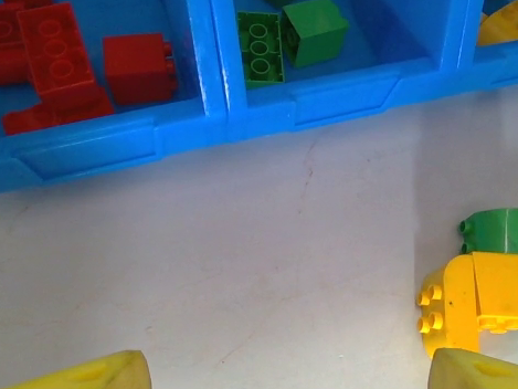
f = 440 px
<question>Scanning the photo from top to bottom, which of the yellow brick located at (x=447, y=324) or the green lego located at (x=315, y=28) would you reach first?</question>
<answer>The green lego</answer>
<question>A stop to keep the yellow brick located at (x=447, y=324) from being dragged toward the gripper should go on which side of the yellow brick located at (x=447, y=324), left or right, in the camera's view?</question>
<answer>Left</answer>
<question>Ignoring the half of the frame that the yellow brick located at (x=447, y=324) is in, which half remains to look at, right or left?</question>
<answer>Left</answer>
